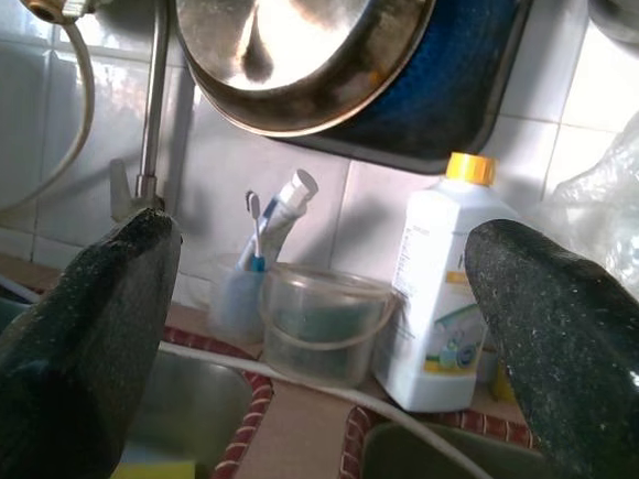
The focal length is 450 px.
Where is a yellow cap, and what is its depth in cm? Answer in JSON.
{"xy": [470, 169], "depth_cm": 37.4}
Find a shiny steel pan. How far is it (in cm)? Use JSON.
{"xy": [298, 35], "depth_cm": 38.1}
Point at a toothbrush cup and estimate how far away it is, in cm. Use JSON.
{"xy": [242, 292], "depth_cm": 43.5}
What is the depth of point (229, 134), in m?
0.492
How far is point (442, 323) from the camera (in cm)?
36.6
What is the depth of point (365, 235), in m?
0.471
